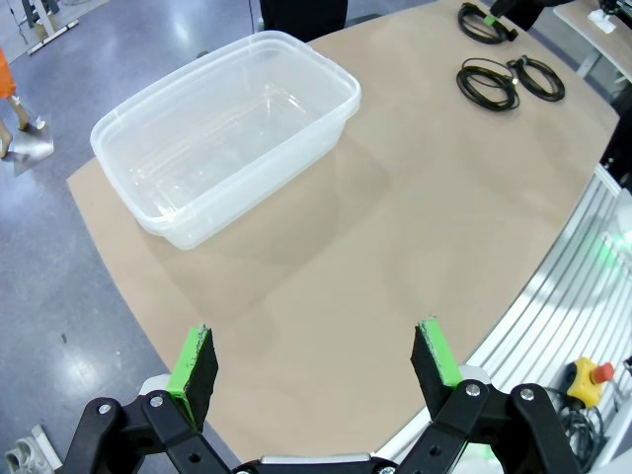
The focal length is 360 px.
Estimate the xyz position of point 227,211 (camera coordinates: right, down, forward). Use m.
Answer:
(-0.110, -0.039, 0.437)

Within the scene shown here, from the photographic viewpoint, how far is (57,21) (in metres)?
2.106

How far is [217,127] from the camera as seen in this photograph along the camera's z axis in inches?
20.81

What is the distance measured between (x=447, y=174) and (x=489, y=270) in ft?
0.548

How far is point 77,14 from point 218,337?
3.331 metres

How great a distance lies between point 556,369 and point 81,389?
153.3 centimetres

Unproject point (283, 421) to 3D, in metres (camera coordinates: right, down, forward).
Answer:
(-0.036, 0.207, 0.379)

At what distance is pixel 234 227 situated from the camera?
0.475 meters

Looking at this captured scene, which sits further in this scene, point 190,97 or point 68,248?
point 68,248

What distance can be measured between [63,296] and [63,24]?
2.495 m

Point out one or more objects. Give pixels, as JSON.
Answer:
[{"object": "bin", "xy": [148, 211]}]

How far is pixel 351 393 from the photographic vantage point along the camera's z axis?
39.8 centimetres

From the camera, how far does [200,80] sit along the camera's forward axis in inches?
18.45

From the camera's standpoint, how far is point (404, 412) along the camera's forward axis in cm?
39.3

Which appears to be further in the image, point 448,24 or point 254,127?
point 448,24

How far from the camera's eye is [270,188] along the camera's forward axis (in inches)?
18.56

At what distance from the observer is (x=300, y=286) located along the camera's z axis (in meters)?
0.449

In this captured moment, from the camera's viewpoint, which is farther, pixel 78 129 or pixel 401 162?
pixel 78 129
